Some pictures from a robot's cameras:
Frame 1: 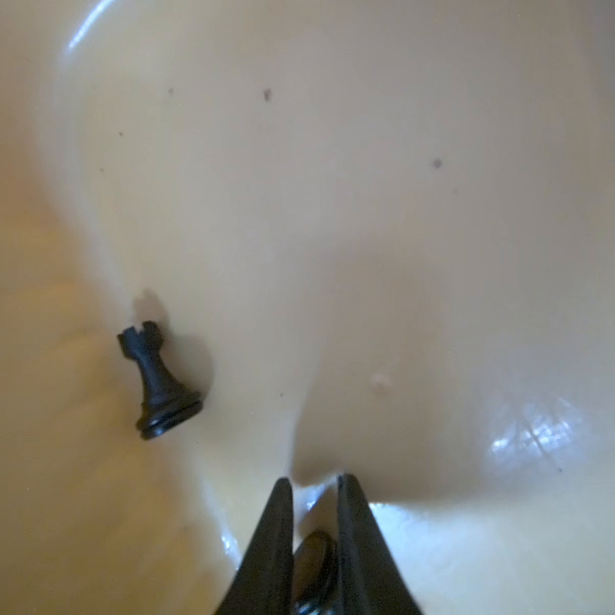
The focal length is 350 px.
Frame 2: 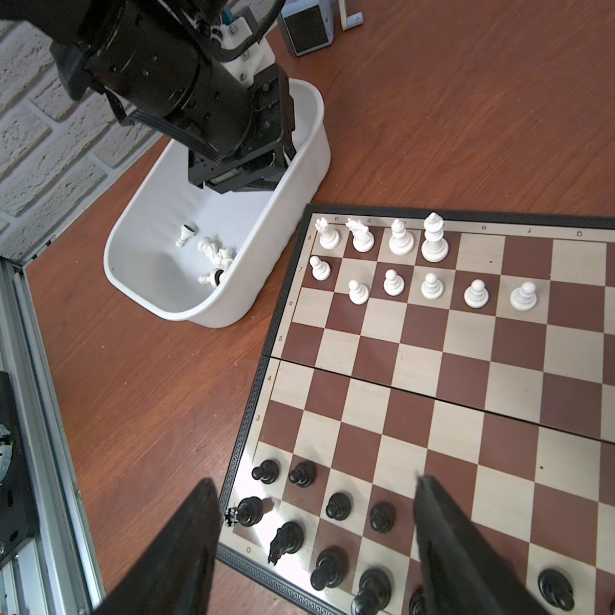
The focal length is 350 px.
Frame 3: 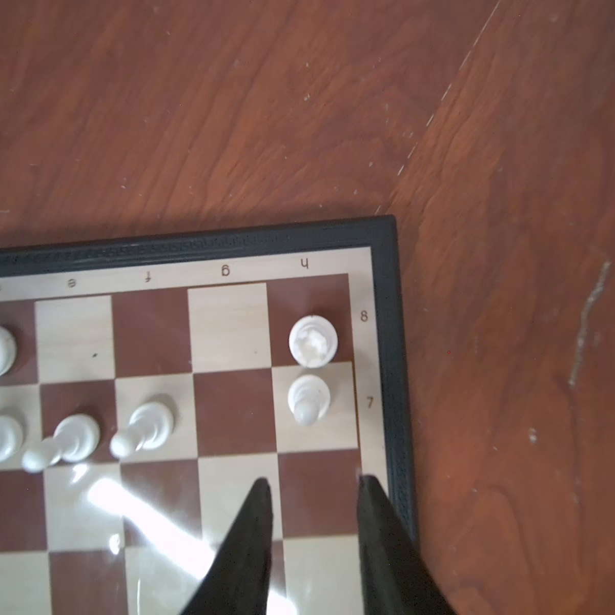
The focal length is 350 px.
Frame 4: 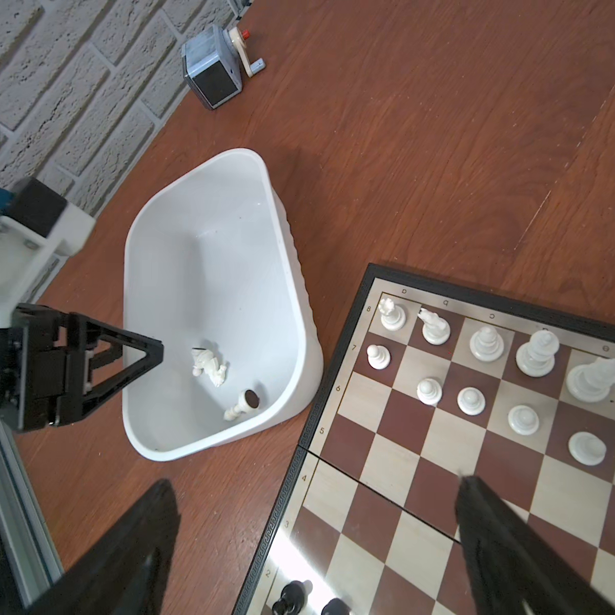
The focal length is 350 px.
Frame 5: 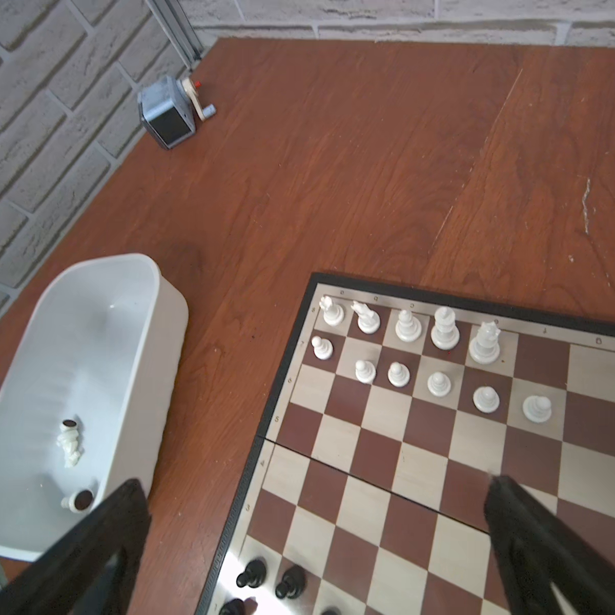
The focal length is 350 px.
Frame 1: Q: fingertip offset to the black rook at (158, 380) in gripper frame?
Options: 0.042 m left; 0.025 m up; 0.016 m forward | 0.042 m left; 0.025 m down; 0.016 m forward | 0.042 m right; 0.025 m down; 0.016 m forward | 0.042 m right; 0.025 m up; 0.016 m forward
0.042 m left; 0.025 m up; 0.016 m forward
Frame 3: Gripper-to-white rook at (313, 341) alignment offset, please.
0.001 m right; 0.017 m up.
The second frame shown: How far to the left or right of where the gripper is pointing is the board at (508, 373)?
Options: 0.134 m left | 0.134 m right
0.134 m right
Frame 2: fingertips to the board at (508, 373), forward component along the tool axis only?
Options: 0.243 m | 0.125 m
0.125 m
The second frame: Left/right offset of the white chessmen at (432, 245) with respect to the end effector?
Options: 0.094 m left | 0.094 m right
0.094 m right
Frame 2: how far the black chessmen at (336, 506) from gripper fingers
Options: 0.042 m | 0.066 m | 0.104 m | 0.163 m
0.163 m
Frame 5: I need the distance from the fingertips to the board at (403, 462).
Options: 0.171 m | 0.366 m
0.171 m
